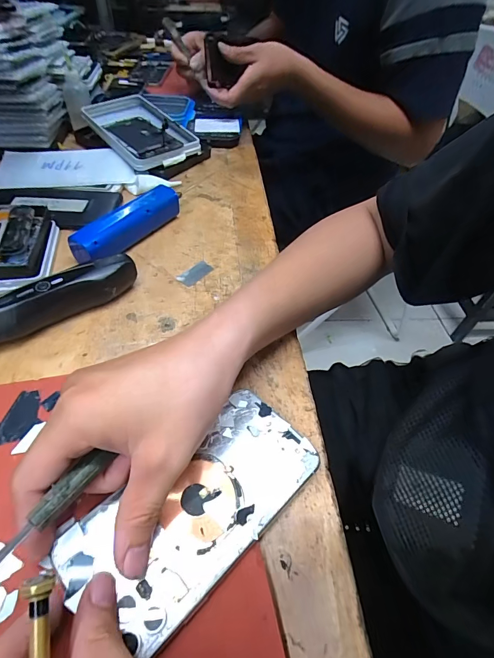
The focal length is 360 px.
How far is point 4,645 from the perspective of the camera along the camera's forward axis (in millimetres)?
147

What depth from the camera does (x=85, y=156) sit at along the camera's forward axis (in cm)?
47.9

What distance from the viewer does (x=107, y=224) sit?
360 mm

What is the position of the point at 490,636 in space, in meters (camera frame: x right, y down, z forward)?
(0.164, 0.208, 0.262)

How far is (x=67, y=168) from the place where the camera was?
0.460 meters

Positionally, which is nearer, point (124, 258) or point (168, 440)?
point (168, 440)

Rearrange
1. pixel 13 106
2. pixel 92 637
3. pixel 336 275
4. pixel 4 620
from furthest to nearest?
pixel 13 106 → pixel 336 275 → pixel 4 620 → pixel 92 637

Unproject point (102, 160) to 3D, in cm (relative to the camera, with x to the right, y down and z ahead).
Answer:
(-19.7, -23.0, 48.0)

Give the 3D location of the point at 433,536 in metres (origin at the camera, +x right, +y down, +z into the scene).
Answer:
(0.142, 0.159, 0.292)

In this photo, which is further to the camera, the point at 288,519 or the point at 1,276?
the point at 1,276

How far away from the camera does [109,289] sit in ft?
1.044

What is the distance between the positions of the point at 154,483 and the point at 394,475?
226 mm

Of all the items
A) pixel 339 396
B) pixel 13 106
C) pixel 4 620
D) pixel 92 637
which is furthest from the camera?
pixel 13 106

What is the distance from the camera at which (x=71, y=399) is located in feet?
0.588

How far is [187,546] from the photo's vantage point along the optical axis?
20.6 centimetres

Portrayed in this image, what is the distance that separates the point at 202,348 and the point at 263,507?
102mm

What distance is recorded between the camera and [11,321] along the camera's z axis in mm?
281

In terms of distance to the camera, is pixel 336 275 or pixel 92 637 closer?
pixel 92 637

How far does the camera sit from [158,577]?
0.645ft

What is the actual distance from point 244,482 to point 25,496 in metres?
0.121

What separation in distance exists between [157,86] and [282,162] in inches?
11.83

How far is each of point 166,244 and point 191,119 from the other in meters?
0.319

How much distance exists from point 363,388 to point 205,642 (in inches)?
10.52
